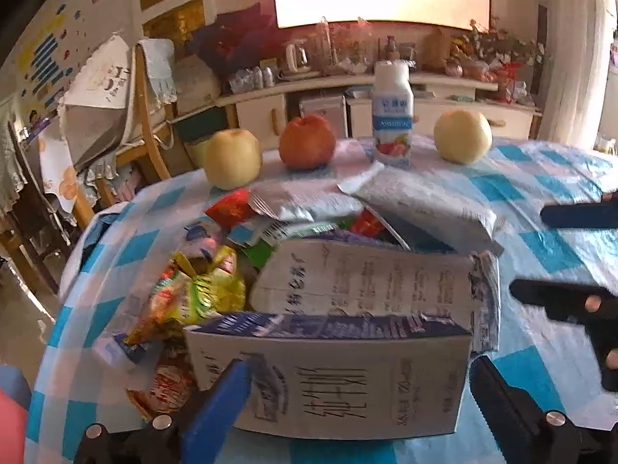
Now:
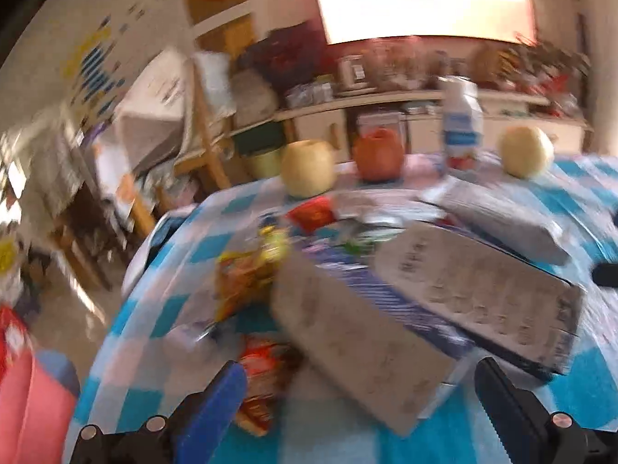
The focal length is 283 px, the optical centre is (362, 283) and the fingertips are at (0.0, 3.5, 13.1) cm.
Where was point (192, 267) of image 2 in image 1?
[120, 270]
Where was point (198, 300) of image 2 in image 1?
[126, 306]
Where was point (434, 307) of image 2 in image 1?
[329, 309]
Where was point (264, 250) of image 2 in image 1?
[184, 250]
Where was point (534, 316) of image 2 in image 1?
[447, 304]
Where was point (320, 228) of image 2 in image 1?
[237, 225]
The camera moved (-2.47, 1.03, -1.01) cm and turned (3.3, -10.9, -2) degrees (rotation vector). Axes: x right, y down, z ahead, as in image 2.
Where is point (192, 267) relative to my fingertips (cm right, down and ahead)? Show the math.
Match in image 1: (120, 270)
Lens distortion: too large to triangulate
Estimated depth ~ 29.6 cm
Right of the camera ~ -20.4 cm
Down from the camera ~ -1.9 cm
Offset = (right, down, depth) - fingertips = (-20.4, -1.9, 29.6) - (0.0, 3.5, 13.1) = (-20.4, -5.4, 16.5) cm
Is that point where the fingertips would close? no
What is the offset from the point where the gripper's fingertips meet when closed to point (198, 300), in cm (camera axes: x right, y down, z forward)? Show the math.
Match in image 1: (126, 306)
Lens distortion: too large to triangulate
Estimated depth ~ 22.2 cm
Right of the camera ~ -14.6 cm
Down from the camera ~ 1.6 cm
Offset = (right, down, depth) - fingertips = (-14.6, 1.6, 22.2) - (0.0, 3.5, 13.1) = (-14.6, -1.9, 9.1) cm
Is that point where the fingertips would close? no
